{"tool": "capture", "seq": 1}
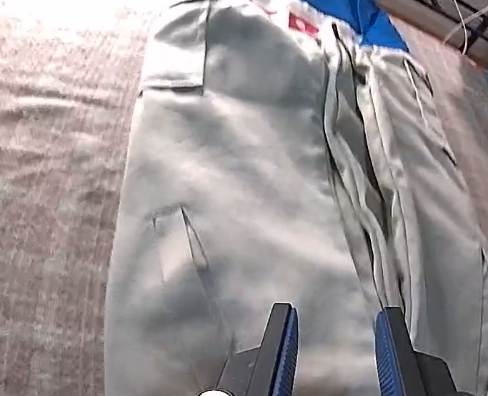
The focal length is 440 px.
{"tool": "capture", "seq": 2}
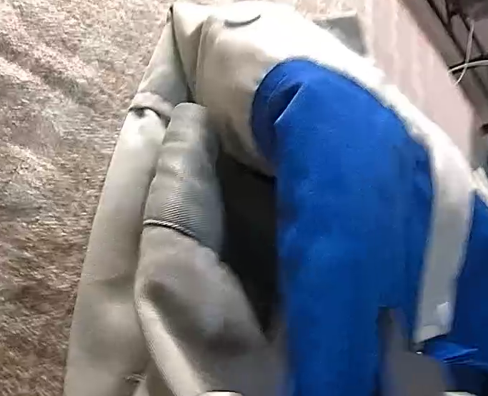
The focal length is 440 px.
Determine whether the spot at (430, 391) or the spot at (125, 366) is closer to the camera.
The spot at (430, 391)
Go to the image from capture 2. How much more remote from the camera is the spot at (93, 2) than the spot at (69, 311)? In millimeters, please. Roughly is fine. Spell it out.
Thirty-six millimetres
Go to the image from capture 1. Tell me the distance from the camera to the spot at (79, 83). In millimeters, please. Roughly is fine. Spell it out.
Three hundred twenty millimetres
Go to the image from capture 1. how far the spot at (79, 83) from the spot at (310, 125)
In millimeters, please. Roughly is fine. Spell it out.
One hundred eighty-two millimetres
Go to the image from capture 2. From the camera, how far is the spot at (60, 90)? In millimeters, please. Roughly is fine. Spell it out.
One hundred seventy-five millimetres
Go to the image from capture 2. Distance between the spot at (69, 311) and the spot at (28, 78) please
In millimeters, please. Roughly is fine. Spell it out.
Ninety-four millimetres
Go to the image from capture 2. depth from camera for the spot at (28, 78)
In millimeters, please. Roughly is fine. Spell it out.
One hundred sixty-five millimetres
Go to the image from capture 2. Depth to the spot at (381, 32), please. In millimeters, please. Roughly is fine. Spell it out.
Four hundred ten millimetres
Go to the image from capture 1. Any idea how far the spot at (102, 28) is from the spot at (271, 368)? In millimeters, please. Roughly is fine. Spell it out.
Three hundred fifty-seven millimetres
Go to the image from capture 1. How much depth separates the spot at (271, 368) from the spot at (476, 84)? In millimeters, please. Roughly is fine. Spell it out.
Five hundred twenty-seven millimetres
